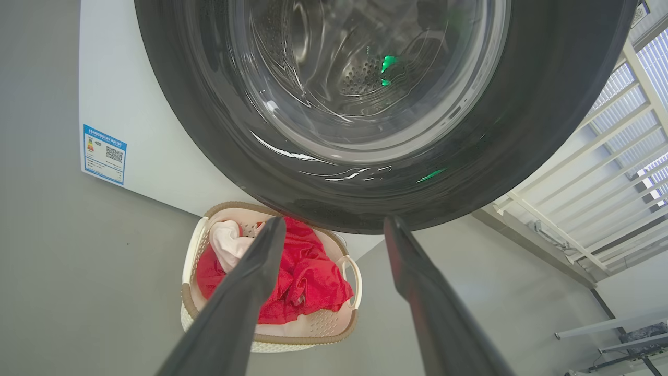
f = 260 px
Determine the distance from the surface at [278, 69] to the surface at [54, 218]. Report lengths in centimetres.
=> Approximately 42.4 centimetres.
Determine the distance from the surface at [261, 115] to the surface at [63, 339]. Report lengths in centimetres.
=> Approximately 39.8 centimetres.
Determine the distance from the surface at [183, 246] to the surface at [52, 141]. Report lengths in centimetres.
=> Approximately 30.3 centimetres.
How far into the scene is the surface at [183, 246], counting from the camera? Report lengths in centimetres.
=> Approximately 48.5 centimetres.
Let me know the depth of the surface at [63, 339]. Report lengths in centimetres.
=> Approximately 30.6 centimetres.
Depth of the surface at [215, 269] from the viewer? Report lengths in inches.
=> Approximately 18.1 inches.
